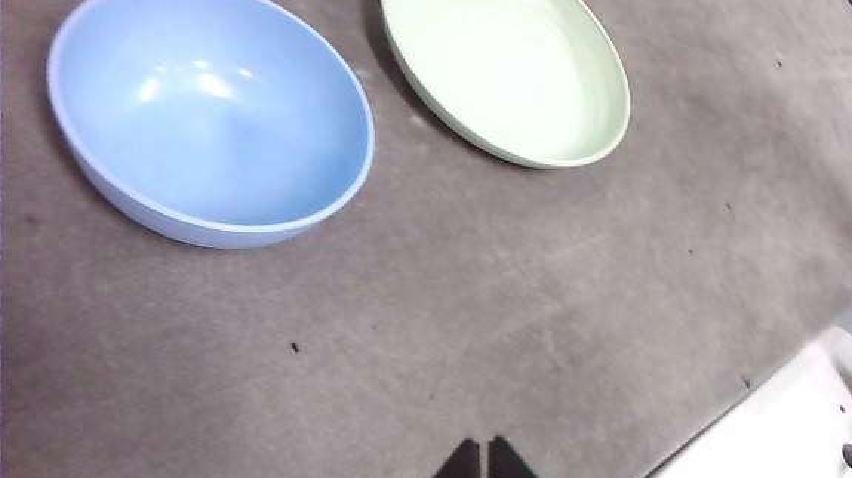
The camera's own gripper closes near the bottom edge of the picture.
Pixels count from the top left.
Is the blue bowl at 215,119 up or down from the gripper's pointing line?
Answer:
Up
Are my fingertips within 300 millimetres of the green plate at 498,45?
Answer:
No
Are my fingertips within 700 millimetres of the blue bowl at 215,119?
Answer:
Yes
